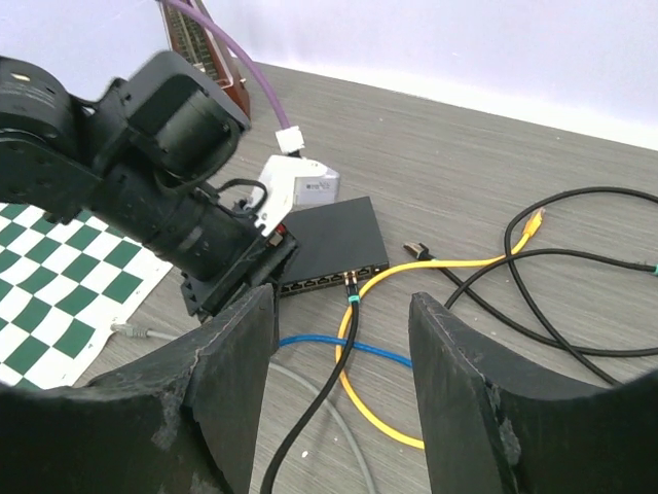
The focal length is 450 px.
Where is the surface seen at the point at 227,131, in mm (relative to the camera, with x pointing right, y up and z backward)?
(-64, 73, -283)

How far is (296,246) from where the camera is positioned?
353 mm

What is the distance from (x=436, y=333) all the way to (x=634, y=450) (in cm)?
6.4

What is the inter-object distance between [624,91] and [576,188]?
142 mm

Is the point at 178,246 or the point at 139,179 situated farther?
the point at 178,246

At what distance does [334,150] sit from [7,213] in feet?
1.552

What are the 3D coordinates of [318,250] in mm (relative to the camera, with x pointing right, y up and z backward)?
(-11, -4, -488)

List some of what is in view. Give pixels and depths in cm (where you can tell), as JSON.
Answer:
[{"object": "black network switch", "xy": [337, 230], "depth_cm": 50.2}, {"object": "black cable", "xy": [316, 404]}]

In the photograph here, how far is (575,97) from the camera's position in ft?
1.864

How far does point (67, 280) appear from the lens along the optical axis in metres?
0.545

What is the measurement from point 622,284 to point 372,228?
10.25 inches

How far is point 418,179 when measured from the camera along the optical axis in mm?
567

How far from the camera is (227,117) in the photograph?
0.916 ft

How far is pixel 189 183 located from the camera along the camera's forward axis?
29.7cm

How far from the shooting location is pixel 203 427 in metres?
0.079

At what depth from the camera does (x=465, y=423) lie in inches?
3.00

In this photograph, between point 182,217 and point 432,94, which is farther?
point 432,94

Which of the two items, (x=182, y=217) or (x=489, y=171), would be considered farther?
(x=489, y=171)
